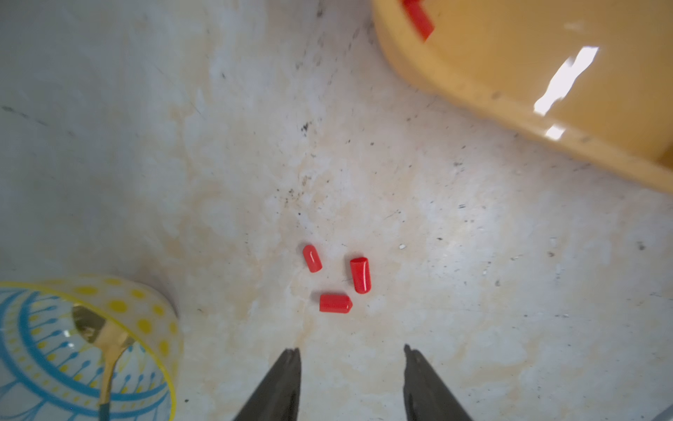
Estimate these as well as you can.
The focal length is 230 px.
Compute the depth of the spoon in camera coordinates. Reply in plain English.
Answer: Its depth is about 15.3 cm.
Give the lateral move that would center the gripper on the spoon. Reply in plain English.
Answer: Roughly 15.8 cm left.
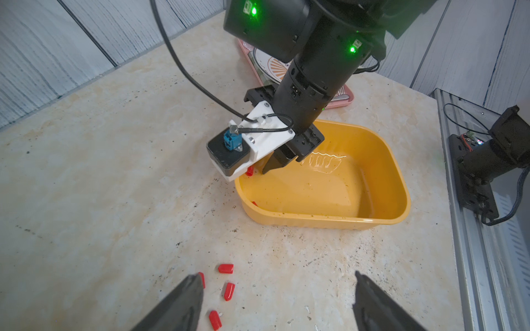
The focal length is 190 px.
Compute the depth of the yellow box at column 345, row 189 in camera coordinates. Reply in plain English.
Answer: Its depth is about 31.8 cm.
Give the lateral move that would center the gripper on the pink tray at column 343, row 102. Reply in plain English.
Answer: Roughly 17.3 cm right.
